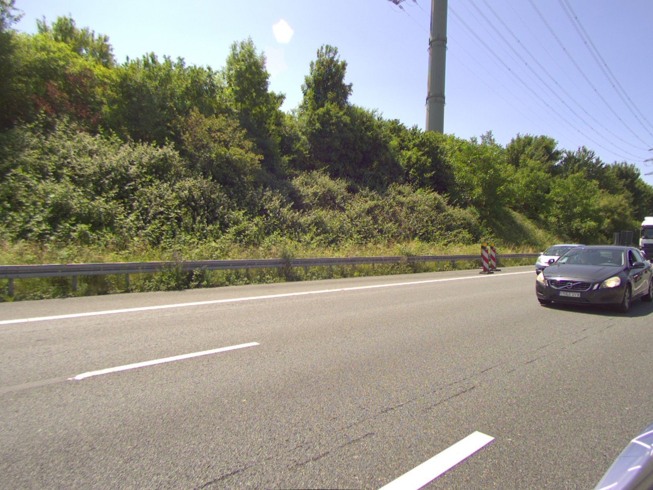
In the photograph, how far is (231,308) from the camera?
28.4 feet

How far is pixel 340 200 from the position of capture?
25.3 m

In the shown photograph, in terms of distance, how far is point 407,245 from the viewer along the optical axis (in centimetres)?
2443

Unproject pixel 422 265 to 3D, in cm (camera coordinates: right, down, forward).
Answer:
(487, 101, 2073)

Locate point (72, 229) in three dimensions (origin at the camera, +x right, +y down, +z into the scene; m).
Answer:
(-8.10, -0.48, 12.77)

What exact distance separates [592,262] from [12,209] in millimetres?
18039

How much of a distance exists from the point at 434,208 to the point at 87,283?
23.9m

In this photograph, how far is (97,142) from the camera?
1765 centimetres

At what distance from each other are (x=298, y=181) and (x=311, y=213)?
255cm

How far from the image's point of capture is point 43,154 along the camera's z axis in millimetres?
16232

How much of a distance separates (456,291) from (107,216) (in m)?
12.4

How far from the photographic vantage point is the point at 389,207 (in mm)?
27508

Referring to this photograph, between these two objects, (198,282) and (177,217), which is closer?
(198,282)

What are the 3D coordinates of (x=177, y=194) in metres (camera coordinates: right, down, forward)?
(-6.30, -2.03, 16.96)

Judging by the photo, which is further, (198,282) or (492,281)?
(492,281)

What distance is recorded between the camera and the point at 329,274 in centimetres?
1670

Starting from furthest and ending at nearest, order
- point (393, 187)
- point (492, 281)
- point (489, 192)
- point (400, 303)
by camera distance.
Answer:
point (489, 192) → point (393, 187) → point (492, 281) → point (400, 303)

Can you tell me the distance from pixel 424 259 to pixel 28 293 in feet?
54.9

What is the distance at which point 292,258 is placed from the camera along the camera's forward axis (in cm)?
1554

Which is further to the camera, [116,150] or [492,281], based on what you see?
[116,150]

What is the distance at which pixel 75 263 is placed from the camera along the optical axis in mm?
10724

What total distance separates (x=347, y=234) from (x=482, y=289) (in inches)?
417

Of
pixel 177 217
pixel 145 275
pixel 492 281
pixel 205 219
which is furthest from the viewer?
pixel 205 219
